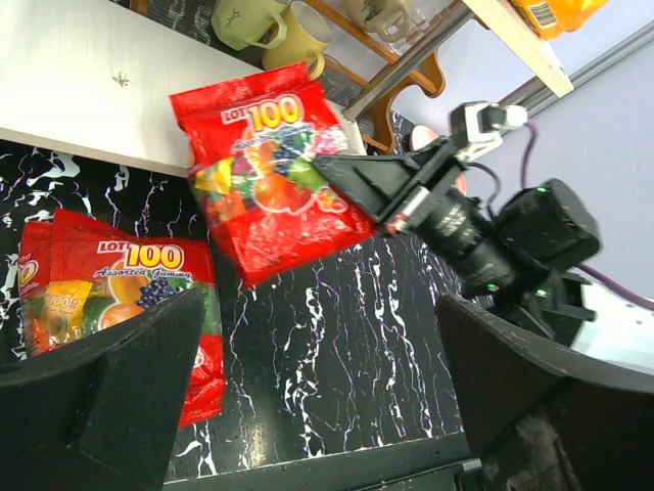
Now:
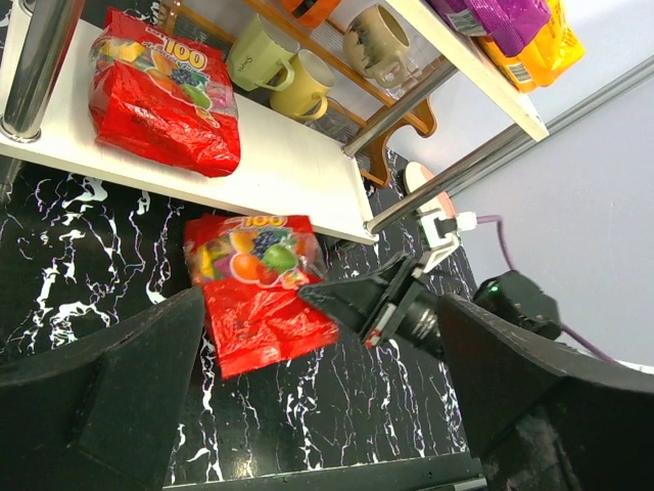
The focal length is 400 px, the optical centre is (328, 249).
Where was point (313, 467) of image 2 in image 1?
[314, 455]
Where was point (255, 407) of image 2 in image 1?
[251, 395]
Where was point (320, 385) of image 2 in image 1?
[321, 367]
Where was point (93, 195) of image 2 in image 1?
[63, 171]
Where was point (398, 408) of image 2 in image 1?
[404, 388]
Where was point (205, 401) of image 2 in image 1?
hidden
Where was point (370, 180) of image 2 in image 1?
[373, 146]
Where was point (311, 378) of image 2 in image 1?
[311, 361]
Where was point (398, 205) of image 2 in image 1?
hidden
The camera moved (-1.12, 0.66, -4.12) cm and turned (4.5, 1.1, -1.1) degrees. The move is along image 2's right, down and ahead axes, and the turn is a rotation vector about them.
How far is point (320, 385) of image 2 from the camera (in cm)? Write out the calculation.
Match in image 1: (321, 367)
Lens distortion: small
Corrected for the turn = (321, 367) rotated by (-4.5, -1.1, 1.1) degrees = (310, 402)
Parallax in y = 402 - 385 = 17 px
Pixels from centre = 402 - 249 = 153 px
Depth = (focal length * move down - pixels from centre * move ahead) / parallax = (400 * 0.66 - 153 * (-4.12)) / 17 = (264 - (-630.36)) / 17 = 894.36 / 17 = 52.6 cm
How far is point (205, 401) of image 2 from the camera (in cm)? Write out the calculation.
Match in image 1: hidden, so can't triangulate
Depth ~ 40.7 cm
